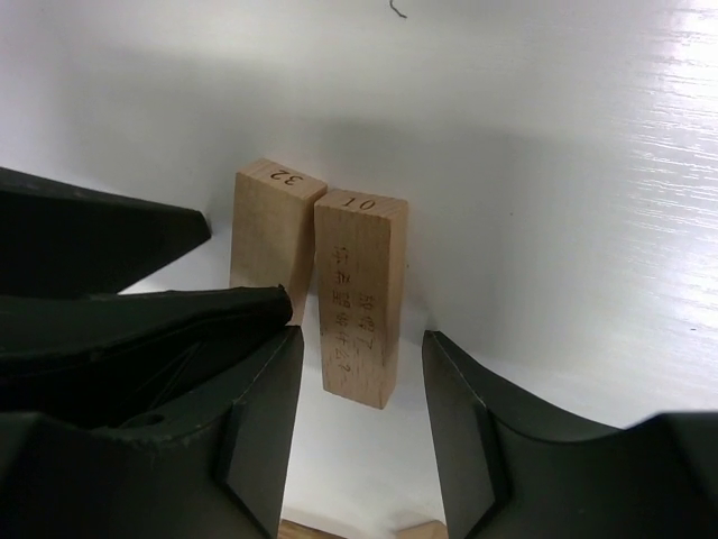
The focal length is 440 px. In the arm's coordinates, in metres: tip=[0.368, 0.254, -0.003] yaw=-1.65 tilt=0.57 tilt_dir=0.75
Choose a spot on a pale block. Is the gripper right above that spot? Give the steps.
Pale block: pixel (360, 227)
Going straight down, the gripper lands at: (358, 339)
Gap right in the picture: about 0.004 m
Gap up in the picture: about 0.042 m
Picture right, in the arm's axes = (cos(yaw), sin(yaw)) = (cos(-1.65), sin(-1.65)) = (-0.079, -0.997)
Picture up, in the arm's axes = (-sin(yaw), cos(yaw)) = (0.997, -0.079)
Move = gap right * picture right + gap up * picture up = 0.004 * (-0.079, -0.997) + 0.042 * (0.997, -0.079) = (0.042, -0.007) m
Goal = tip + move = (0.368, 0.254) + (0.042, -0.007) = (0.410, 0.247) m
Length of the move = sqrt(0.042^2 + (-0.007)^2) = 0.043 m
Lined up (within 0.02 m)? 0.043 >= 0.02, so no
